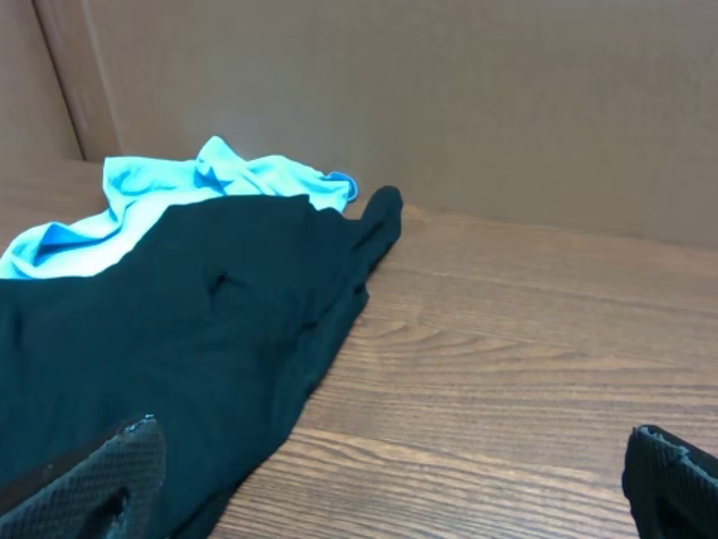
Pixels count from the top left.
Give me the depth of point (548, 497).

About 0.266 meters.

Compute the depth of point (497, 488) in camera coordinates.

About 0.271 meters.

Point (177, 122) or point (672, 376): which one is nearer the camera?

Point (672, 376).

